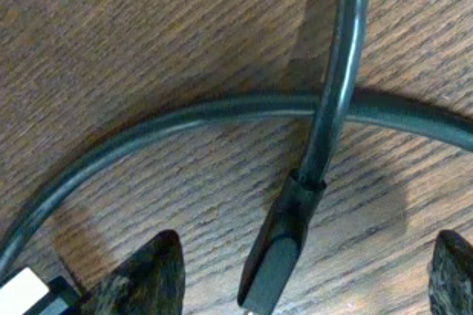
Prompt: Sanity check: how long is the small plug at pixel x=270, y=263 really?
Response: 1.1 inches, roughly.

